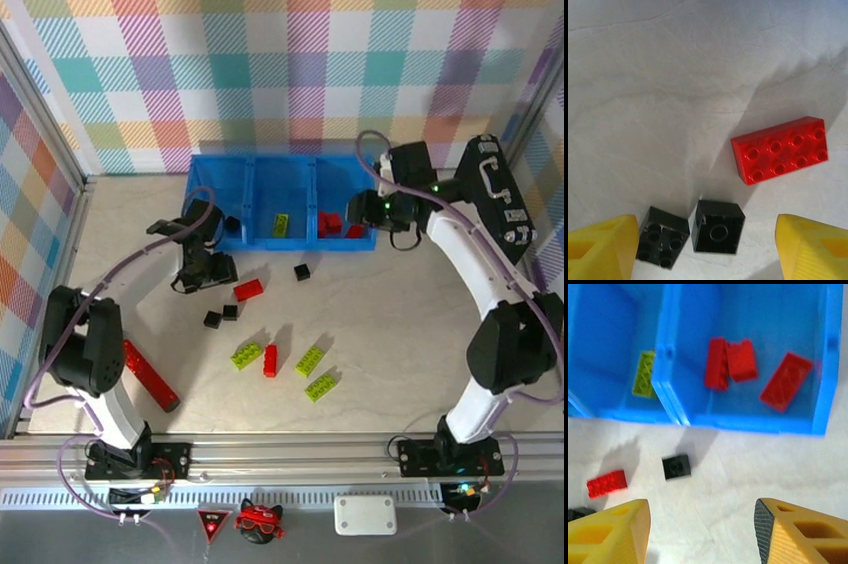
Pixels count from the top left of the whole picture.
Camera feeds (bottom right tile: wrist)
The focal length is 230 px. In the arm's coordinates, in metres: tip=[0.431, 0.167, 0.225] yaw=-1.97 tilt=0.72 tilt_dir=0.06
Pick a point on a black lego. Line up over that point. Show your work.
Black lego: at (676, 466)
Where the gripper would land: (763, 478)
Gap right in the image ~ -0.110 m
Gap up in the image ~ 0.017 m
Image right, in the arm's axes = (cos(yaw), sin(yaw)) = (cos(-1.97), sin(-1.97)) = (-0.389, -0.921)
Image up, in the arm's axes = (-sin(yaw), cos(yaw)) = (0.921, -0.389)
Move = gap right * image right + gap up * image up = -0.110 * (-0.389, -0.921) + 0.017 * (0.921, -0.389) = (0.058, 0.095) m
Target = tip + move = (0.431, 0.167) + (0.058, 0.095) = (0.489, 0.262) m
Distance to move = sqrt(0.058**2 + 0.095**2) = 0.111 m
Lined up before moving (within 0.02 m)? 0.111 >= 0.02, so no
